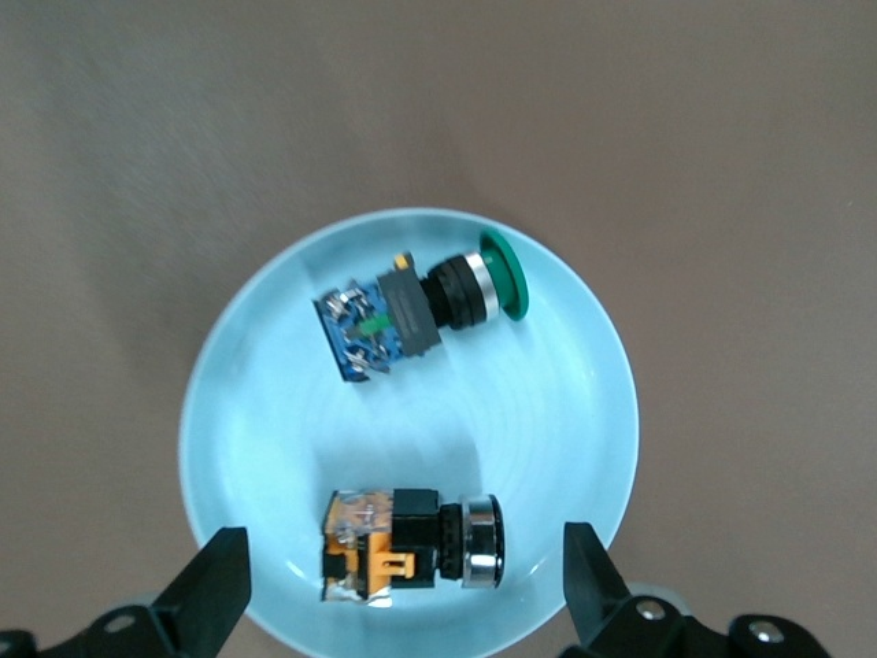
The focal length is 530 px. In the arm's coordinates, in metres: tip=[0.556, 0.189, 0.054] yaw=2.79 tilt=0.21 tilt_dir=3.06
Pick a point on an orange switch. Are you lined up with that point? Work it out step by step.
Orange switch: at (409, 544)
Where the gripper would land: (392, 487)
Error right in the picture ≈ 0.003 m
Error up in the picture ≈ -0.015 m
Picture right, in the arm's axes = (cos(yaw), sin(yaw)) = (cos(2.79), sin(2.79)) = (-0.939, 0.344)
Picture up, in the arm's axes = (-sin(yaw), cos(yaw)) = (-0.344, -0.939)
Move = error right × picture right + error up × picture up = 0.003 × (-0.939, 0.344) + (-0.015) × (-0.344, -0.939) = (0.002, 0.015) m
New position = tip + move = (0.556, 0.189) + (0.002, 0.015) = (0.558, 0.204) m
Distance to move = √(0.002² + 0.015²) = 0.015 m
Lined up (within 0.02 m)? 0.015 < 0.02, so yes
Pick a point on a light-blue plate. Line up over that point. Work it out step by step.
Light-blue plate: at (576, 410)
Where the gripper would land: (392, 487)
Error right in the picture ≈ 0.085 m
Error up in the picture ≈ 0.024 m
Picture right, in the arm's axes = (cos(yaw), sin(yaw)) = (cos(2.79), sin(2.79)) = (-0.939, 0.344)
Picture up, in the arm's axes = (-sin(yaw), cos(yaw)) = (-0.344, -0.939)
Move = error right × picture right + error up × picture up = 0.085 × (-0.939, 0.344) + 0.024 × (-0.344, -0.939) = (-0.088, 0.007) m
New position = tip + move = (0.556, 0.189) + (-0.088, 0.007) = (0.468, 0.196) m
Distance to move = √((-0.088)² + 0.007²) = 0.088 m
Already lined up (within 0.02 m)? 0.088 ≥ 0.02, so no
